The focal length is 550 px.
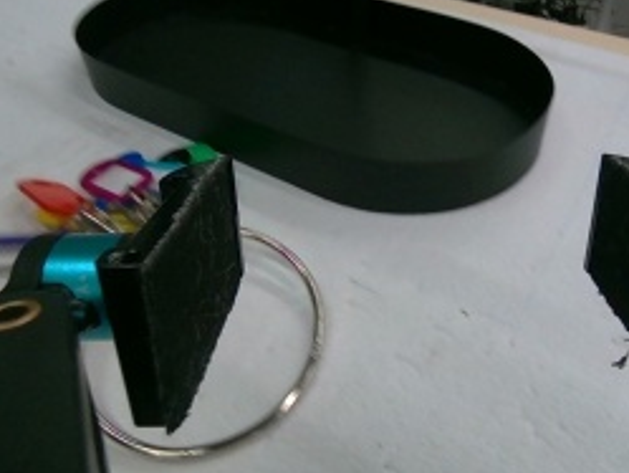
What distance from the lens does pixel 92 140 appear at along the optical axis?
304 millimetres

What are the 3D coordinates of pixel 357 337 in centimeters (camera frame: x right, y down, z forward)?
(1.6, 3.7, 20.0)

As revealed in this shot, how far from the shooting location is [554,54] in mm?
356

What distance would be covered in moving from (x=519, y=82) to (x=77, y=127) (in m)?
0.250

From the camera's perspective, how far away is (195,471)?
0.558 ft

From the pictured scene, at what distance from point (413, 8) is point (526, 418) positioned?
10.29 inches

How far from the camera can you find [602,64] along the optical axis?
34.3cm

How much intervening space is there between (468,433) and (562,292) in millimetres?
73

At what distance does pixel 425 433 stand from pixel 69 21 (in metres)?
0.398

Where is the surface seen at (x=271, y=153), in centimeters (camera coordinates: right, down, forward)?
(-1.9, -3.9, 26.0)

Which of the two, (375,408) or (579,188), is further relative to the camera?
(579,188)

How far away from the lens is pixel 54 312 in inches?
2.80

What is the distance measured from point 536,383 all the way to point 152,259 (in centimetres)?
15.0

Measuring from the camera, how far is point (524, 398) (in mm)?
178

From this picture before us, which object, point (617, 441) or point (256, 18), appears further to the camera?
point (256, 18)

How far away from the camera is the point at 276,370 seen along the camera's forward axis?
0.193 meters

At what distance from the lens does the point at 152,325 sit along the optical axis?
0.076 meters

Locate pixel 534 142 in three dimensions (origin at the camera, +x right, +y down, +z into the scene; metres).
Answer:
(0.103, -0.044, 0.247)

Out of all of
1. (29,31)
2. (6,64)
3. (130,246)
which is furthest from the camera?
(29,31)

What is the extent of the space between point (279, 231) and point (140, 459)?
0.347 feet

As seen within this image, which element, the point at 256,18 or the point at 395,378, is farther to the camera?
the point at 256,18

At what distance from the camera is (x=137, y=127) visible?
0.311 metres

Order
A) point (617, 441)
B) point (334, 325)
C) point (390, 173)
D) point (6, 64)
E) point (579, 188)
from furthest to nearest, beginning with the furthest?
point (6, 64) → point (579, 188) → point (390, 173) → point (334, 325) → point (617, 441)
